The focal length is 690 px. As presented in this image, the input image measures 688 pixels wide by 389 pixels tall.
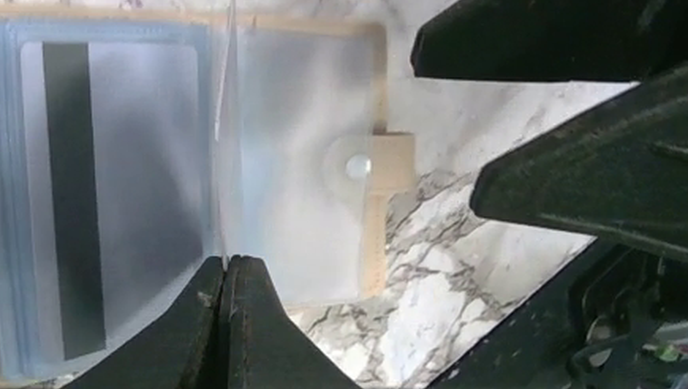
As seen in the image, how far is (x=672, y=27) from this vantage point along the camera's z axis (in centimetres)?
20.6

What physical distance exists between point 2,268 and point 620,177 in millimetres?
148

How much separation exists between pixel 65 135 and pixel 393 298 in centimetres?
16.2

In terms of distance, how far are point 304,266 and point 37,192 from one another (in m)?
0.10

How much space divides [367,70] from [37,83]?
0.12m

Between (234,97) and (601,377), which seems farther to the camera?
(601,377)

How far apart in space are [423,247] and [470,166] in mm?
45

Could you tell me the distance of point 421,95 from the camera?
0.29 metres

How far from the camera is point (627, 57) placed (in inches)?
8.27

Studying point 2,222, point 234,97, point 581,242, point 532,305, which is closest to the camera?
point 2,222

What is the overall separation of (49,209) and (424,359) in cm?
19.2

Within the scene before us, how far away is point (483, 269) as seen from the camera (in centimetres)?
33.4

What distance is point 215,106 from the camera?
209 millimetres

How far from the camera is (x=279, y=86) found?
231 mm

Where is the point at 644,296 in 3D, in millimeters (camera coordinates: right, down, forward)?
(176, 60, 428)

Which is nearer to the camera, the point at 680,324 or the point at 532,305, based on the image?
the point at 532,305

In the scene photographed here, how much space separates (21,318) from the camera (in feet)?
0.57

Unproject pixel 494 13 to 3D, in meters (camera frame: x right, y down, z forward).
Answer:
(0.040, -0.050, 0.192)

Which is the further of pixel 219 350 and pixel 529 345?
pixel 529 345

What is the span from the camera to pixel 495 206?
5.82 inches

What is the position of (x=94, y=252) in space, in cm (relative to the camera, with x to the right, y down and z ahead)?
(-6.9, 1.6, 18.2)

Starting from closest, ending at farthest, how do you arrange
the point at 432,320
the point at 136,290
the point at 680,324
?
the point at 136,290
the point at 432,320
the point at 680,324

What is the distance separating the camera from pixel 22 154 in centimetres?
16.6
